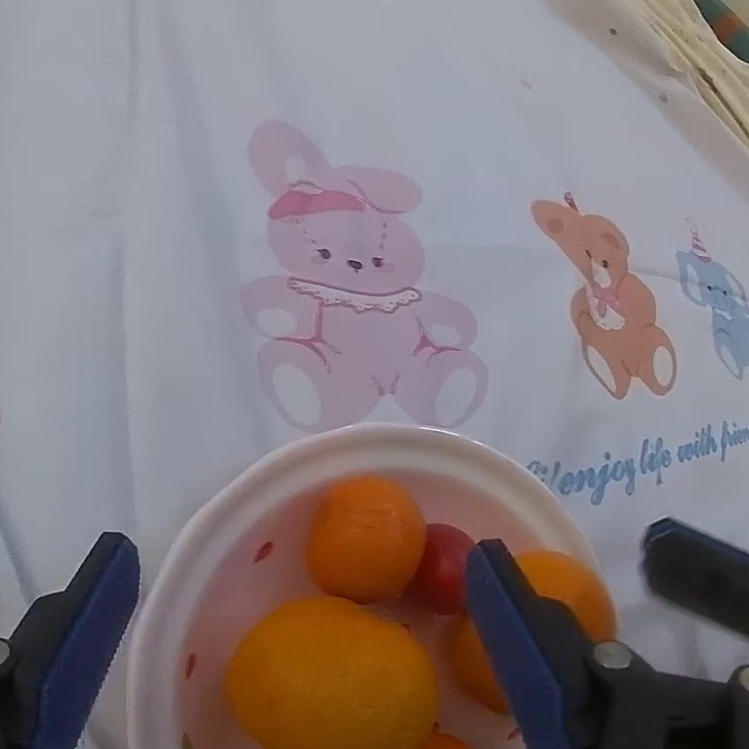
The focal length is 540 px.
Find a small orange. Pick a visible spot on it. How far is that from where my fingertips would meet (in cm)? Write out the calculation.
Where the fingertips would meet: at (298, 545), depth ≈ 13.1 cm
Small orange: at (365, 536), depth ≈ 16.2 cm
Forward = object depth − fingertip depth = 16.2 − 13.1 = 3.1 cm
Right of the fingertips ≈ 2.1 cm
Down from the fingertips ≈ 0.6 cm
Total distance = √(forward² + right² + down²) = √(3.1² + 2.1² + 0.6²) = 3.8 cm
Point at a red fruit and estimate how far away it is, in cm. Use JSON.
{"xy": [444, 565], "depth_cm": 17.7}
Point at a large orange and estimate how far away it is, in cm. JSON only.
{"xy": [332, 689], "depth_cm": 12.4}
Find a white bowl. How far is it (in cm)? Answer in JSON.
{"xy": [207, 534], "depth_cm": 16.1}
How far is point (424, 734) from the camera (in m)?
0.13
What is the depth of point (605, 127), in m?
0.38
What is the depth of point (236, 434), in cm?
19.3
